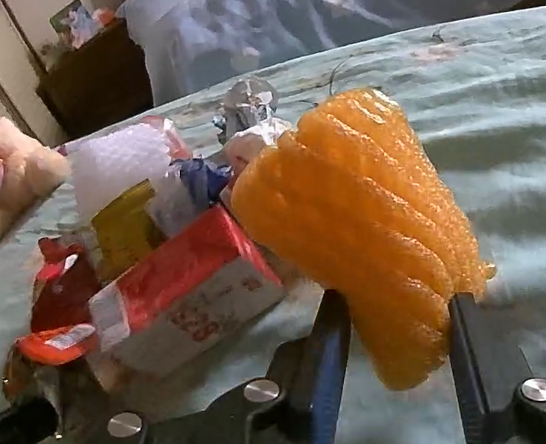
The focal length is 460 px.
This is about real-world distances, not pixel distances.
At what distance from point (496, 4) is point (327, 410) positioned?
758 millimetres

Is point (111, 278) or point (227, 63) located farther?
point (227, 63)

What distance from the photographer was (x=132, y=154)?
29.7cm

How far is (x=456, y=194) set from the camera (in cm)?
20.5

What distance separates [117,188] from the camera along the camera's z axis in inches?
11.46

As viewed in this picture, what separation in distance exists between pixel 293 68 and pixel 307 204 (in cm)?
34.3

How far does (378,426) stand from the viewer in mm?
151

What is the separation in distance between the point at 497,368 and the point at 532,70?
0.221 metres

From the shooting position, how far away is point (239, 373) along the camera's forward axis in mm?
203

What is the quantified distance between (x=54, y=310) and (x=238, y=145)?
0.172 m

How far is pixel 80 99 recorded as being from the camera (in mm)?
2094

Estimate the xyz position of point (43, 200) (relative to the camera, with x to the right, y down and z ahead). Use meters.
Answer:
(-0.311, -0.022, 0.560)

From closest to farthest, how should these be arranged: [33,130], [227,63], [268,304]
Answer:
[268,304], [227,63], [33,130]

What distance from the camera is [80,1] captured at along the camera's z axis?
7.049 feet

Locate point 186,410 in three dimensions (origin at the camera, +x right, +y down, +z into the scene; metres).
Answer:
(-0.045, 0.088, 0.203)

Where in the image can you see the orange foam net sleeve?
[362, 226]

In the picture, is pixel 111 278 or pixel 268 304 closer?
pixel 268 304

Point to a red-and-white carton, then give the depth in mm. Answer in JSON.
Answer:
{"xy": [190, 293], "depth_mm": 204}

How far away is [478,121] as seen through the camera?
22.6cm
